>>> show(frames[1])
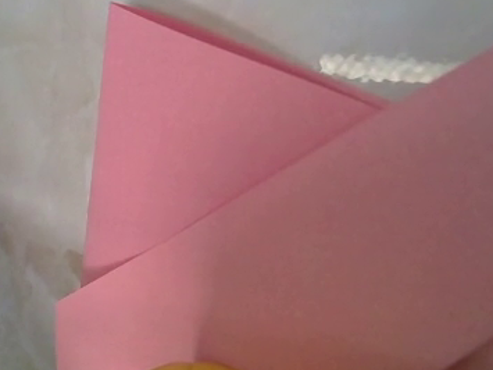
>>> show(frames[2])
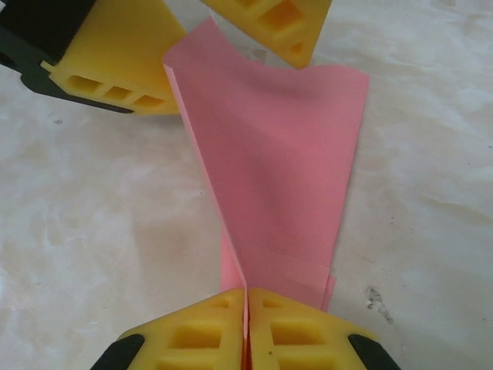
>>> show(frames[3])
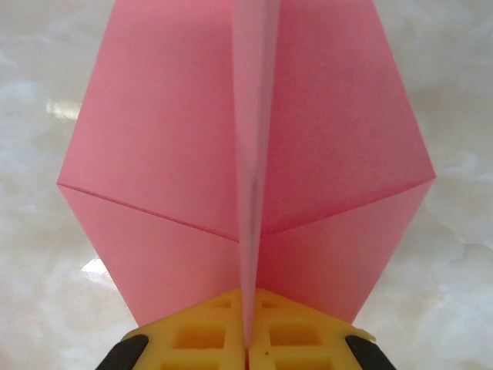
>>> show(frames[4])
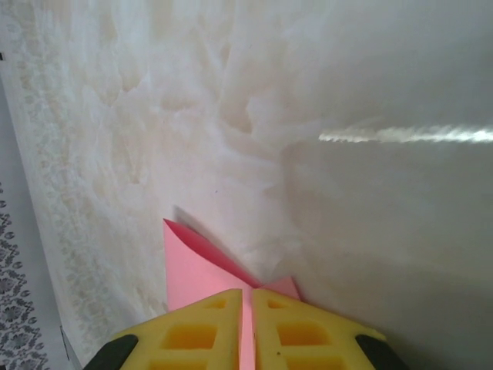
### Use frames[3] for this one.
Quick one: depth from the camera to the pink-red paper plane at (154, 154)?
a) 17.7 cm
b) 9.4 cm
b)

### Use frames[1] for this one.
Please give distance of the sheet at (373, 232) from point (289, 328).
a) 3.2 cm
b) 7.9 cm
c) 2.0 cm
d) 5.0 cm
c)

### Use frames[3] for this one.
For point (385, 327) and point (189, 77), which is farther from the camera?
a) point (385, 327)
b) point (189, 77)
a)

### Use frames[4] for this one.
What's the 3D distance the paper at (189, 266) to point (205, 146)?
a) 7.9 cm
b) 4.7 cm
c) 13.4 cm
b)

